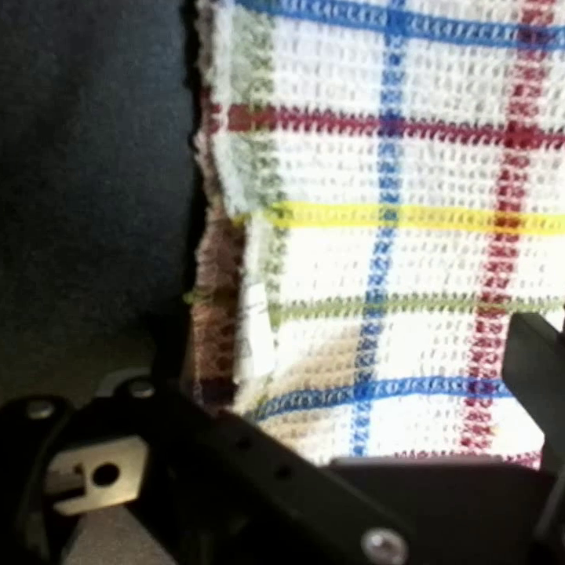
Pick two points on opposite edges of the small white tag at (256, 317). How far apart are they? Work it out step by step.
True span: about 2.7 cm
Edges: (255, 377), (258, 282)
Apparent span = sqrt((258 - 255)^2 + (377 - 282)^2) = 95 px
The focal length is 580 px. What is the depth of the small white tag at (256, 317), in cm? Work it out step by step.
Depth = focal length * true span / apparent span = 580 * 2.7 / 95 = 16.5 cm
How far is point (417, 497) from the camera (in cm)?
8.9
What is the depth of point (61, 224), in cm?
14.7
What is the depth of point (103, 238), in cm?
15.2
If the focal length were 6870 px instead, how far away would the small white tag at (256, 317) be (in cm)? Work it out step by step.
Depth = focal length * true span / apparent span = 6870 * 2.7 / 95 = 195.3 cm
